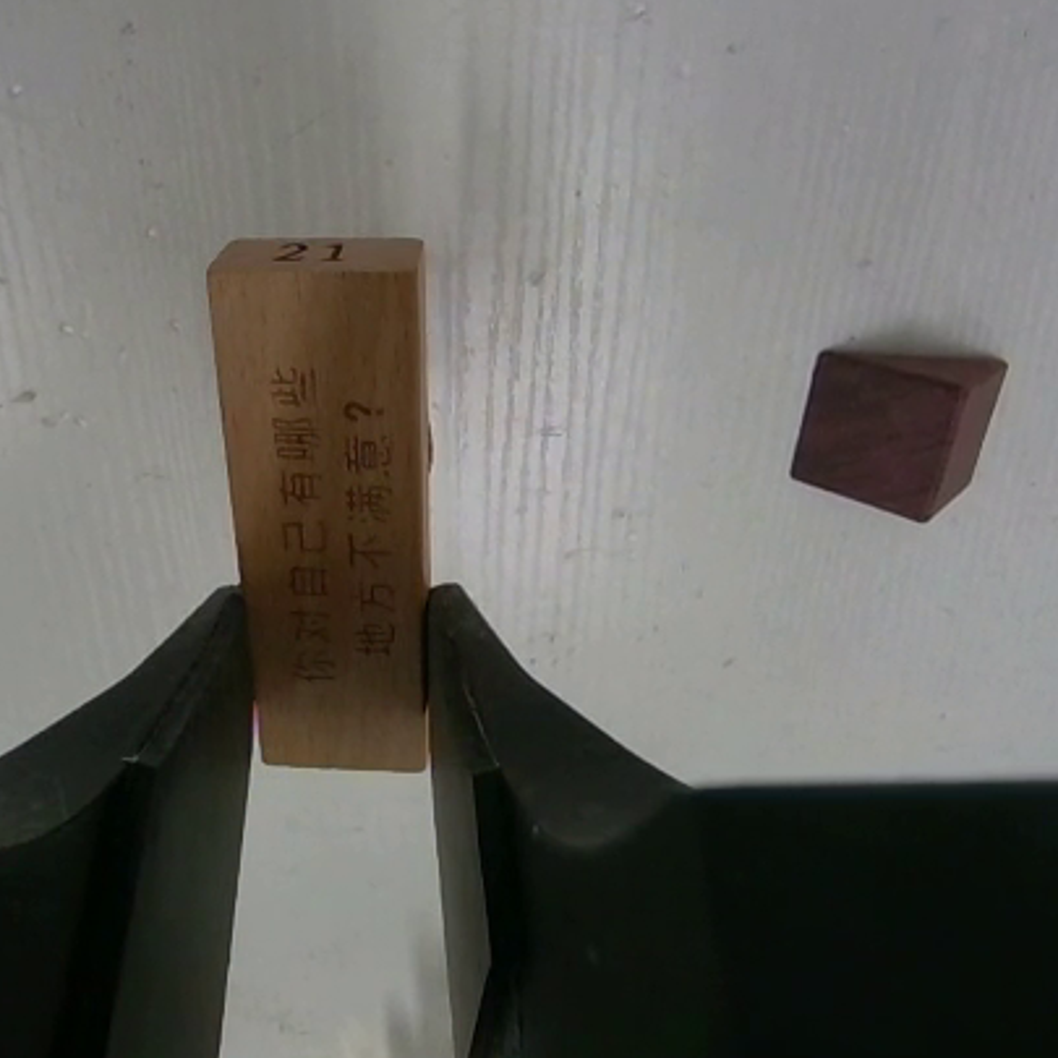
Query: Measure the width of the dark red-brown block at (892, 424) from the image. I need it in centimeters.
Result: approximately 3.4cm
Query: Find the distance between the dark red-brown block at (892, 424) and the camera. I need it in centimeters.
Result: approximately 20.5cm
